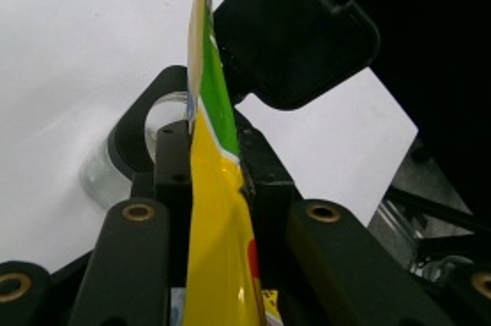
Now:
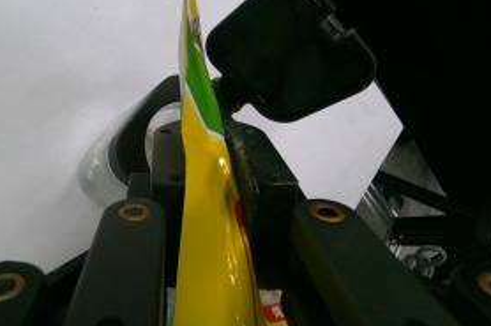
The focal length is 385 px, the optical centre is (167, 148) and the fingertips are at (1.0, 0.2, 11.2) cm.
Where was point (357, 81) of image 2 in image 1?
[361, 56]
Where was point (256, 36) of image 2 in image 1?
[254, 18]
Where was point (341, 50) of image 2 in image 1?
[342, 23]
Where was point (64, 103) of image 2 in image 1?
[65, 105]
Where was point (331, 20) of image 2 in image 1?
out of view
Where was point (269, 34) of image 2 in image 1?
[267, 14]
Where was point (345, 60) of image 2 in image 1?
[346, 35]
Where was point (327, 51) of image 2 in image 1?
[327, 27]
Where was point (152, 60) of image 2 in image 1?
[153, 64]
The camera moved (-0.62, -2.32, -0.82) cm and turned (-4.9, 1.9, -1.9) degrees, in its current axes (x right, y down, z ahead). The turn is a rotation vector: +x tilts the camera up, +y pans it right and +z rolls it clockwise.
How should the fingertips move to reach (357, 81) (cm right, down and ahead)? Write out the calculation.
Same point in image 1: (361, 56)
Lens distortion: small
Without the rotation = (361, 56) rotated by (4.9, -1.9, 1.9) degrees = (353, 29)
Parallax in y = 29 − 81 = -52 px
Pixels from centre = 29 − 148 = -119 px
Depth = (focal length × move down − pixels from centre × move ahead) / parallax = (385 × (-2.32) − (-119) × (-0.82)) / (-52) = (-893.2 − 97.58) / (-52) = -990.78 / (-52) = 19.1 cm
Right of the camera = (x − centre x) × depth / focal length = (357 − 167) × 19.1 / 385 = 9.4 cm
Down from the camera = (y − centre y) × depth / focal length = (81 − 148) × 19.1 / 385 = -3.3 cm
Offset = (right, down, depth) − fingertips = (9.4, -3.3, 19.1) − (1.0, 0.2, 11.2) = (8.4, -3.5, 7.9) cm
Is that point where the fingertips would close? no
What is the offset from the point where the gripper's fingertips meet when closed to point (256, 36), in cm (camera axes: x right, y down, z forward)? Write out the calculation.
Same point in image 1: (254, 18)
Lens distortion: small
Without the rotation = (254, 18) rotated by (4.9, -1.9, 1.9) degrees = (248, -16)
Parallax in y = -16 − 36 = -52 px
Pixels from centre = -16 − 148 = -164 px
Depth = (focal length × move down − pixels from centre × move ahead) / parallax = (385 × (-2.32) − (-164) × (-0.82)) / (-52) = (-893.2 − 134.48) / (-52) = -1027.68 / (-52) = 19.8 cm
Right of the camera = (x − centre x) × depth / focal length = (256 − 167) × 19.8 / 385 = 4.6 cm
Down from the camera = (y − centre y) × depth / focal length = (36 − 148) × 19.8 / 385 = -5.8 cm
Offset = (right, down, depth) − fingertips = (4.6, -5.8, 19.8) − (1.0, 0.2, 11.2) = (3.6, -6.0, 8.6) cm
Is that point where the fingertips would close? no
